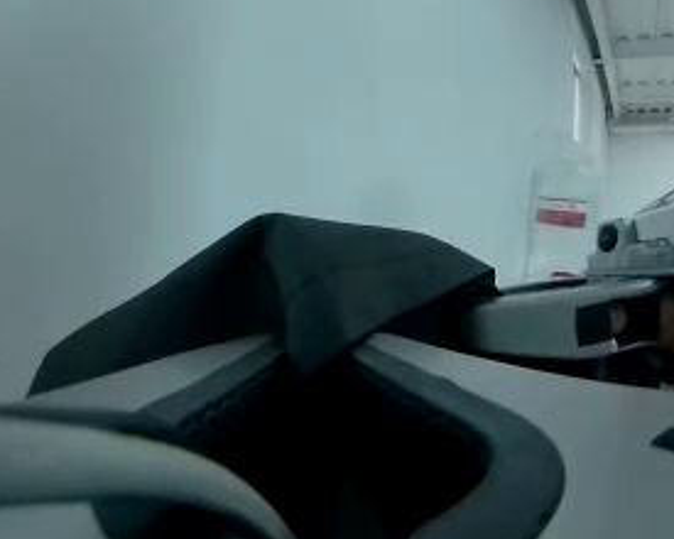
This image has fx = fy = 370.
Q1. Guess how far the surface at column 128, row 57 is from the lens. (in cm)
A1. 27.6

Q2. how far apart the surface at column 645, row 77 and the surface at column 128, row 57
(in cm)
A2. 472.4

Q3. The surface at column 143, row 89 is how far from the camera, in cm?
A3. 29.7

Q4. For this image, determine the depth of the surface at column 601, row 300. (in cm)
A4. 16.1

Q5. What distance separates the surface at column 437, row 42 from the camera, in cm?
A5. 66.0

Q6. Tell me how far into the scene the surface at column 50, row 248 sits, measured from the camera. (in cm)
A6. 28.0

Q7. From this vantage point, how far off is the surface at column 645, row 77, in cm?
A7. 295.7

